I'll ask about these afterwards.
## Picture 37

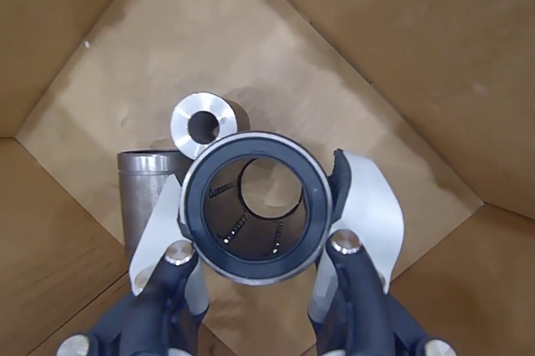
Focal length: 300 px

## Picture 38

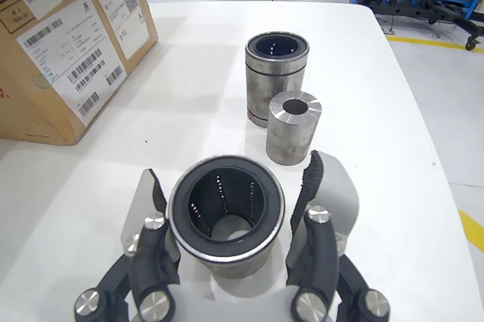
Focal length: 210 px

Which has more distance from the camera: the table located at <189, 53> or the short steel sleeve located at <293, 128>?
table
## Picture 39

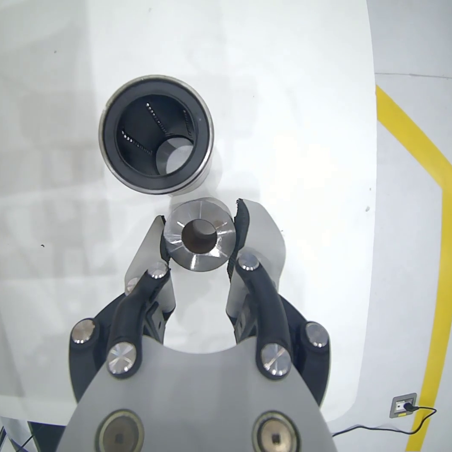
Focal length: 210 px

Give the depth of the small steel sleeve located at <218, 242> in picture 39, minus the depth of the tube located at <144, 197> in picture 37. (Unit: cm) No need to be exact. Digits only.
-7
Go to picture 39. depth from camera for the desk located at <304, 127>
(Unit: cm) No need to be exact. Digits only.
15
